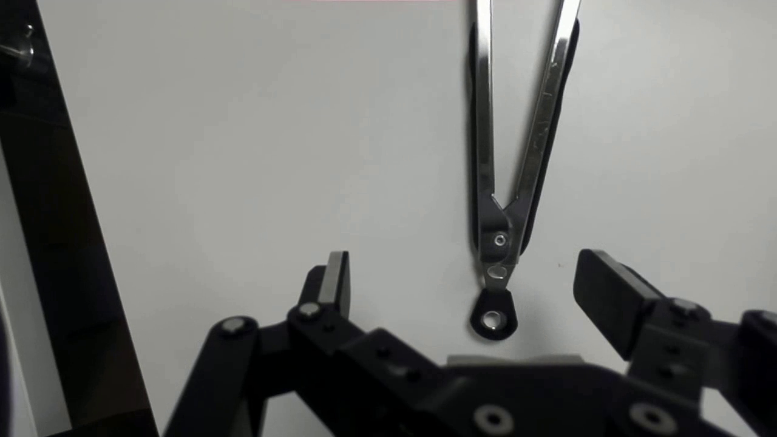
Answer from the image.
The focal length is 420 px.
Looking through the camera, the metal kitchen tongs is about 0.21m away.
